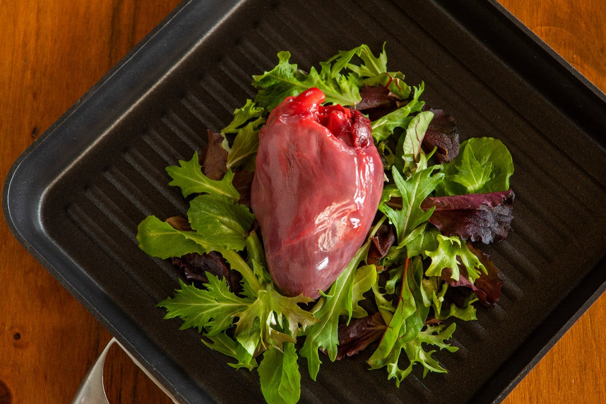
Query: Estimate the camera's range to the leafy garnish @ (477, 168).
[A] 30.7 in [B] 19.7 in
Result: B
Query: Give the depth of the raw ostrich heart relative to the camera.
[A] 17.6 in [B] 8.2 in
Result: A
Query: In three-dimensional space, how far apart are the raw ostrich heart @ (315, 190) and the green lettuce leaf @ (331, 316)?
[A] 3.2 in [B] 12.4 in [C] 6.3 in
Result: A
Query: Say the depth of the red-tinged lettuce leaf @ (472, 215).
[A] 90.4 in [B] 19.3 in [C] 41.7 in [D] 195.7 in
Result: B
